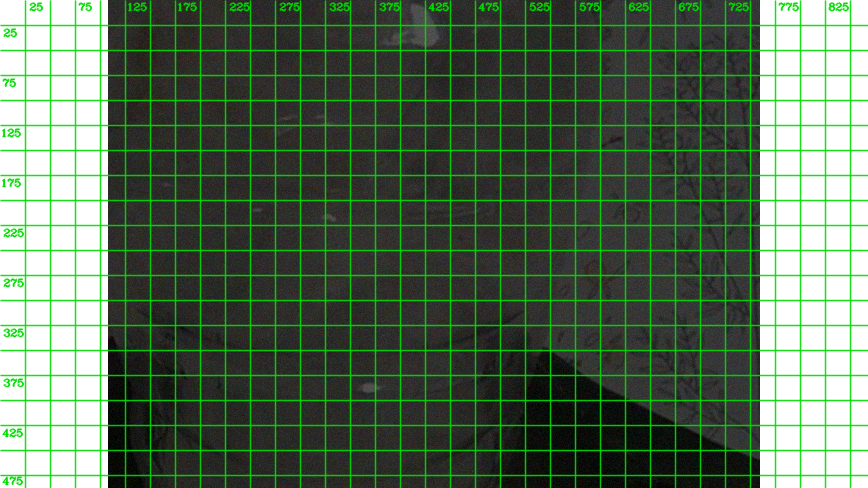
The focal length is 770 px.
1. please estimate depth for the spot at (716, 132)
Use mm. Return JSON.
{"estimate_mm": 316}
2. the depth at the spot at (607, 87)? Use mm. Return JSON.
{"estimate_mm": 329}
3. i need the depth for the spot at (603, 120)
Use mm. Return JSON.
{"estimate_mm": 328}
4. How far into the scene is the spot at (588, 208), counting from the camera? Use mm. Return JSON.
{"estimate_mm": 324}
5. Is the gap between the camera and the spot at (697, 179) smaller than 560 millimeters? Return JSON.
{"estimate": true}
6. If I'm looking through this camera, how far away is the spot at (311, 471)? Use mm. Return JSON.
{"estimate_mm": 83}
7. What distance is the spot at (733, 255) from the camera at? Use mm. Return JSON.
{"estimate_mm": 308}
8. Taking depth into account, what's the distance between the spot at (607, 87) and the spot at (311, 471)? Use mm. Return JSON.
{"estimate_mm": 275}
